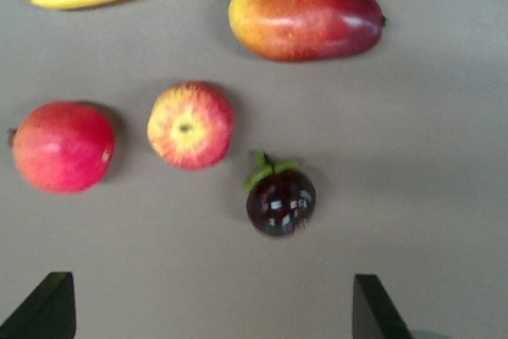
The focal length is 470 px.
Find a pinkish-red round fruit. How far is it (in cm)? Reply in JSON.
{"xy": [64, 142], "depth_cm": 36.7}
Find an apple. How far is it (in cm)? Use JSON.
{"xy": [192, 115], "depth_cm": 36.4}
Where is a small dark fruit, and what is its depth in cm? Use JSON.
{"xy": [281, 195], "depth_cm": 38.9}
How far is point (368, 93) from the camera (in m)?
0.42
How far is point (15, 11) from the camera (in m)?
0.42
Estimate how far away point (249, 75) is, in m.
0.42
